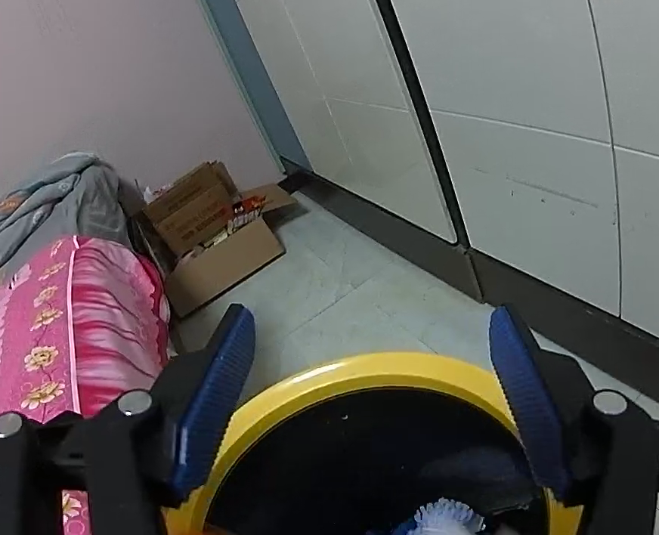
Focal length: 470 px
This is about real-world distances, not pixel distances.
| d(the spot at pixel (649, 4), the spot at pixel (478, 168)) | 43.9 centimetres. |
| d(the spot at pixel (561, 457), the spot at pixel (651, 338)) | 68.0 centimetres. |
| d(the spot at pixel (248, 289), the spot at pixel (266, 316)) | 18.7 centimetres. |
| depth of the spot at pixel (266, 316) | 138.1 centimetres. |
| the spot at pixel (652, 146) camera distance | 40.4 centimetres. |
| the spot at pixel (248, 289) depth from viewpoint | 153.2 centimetres. |
